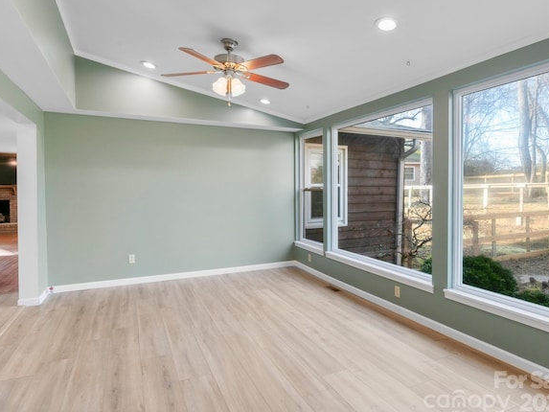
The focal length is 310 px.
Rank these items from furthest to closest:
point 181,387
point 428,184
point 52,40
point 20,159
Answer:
1. point 20,159
2. point 428,184
3. point 52,40
4. point 181,387

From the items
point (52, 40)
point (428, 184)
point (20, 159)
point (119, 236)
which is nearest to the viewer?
point (52, 40)

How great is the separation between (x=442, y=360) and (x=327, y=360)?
0.90 m

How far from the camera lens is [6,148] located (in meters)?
8.15

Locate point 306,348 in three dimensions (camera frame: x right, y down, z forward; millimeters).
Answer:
(275, 1217, 2695)

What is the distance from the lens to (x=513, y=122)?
2.41 m

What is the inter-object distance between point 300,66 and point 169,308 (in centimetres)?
305

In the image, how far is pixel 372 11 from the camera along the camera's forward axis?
2177 millimetres

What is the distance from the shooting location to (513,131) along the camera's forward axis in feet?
7.93

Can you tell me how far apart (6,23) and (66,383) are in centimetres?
239

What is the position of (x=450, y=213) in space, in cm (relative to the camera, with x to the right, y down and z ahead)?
(161, 6, 278)

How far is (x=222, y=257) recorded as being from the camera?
16.5ft

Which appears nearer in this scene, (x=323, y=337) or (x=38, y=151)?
(x=323, y=337)

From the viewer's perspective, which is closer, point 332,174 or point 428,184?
point 428,184

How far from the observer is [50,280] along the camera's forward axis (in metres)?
4.20

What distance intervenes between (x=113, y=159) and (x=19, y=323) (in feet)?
7.07

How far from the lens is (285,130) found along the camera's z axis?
5220 millimetres

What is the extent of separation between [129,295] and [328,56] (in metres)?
3.69

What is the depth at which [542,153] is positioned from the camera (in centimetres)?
225

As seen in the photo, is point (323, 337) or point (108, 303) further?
point (108, 303)

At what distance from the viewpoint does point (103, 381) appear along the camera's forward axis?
2305 mm

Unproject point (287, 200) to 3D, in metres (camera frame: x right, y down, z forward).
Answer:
(0.24, -0.09, 5.41)

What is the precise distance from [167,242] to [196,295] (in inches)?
41.5
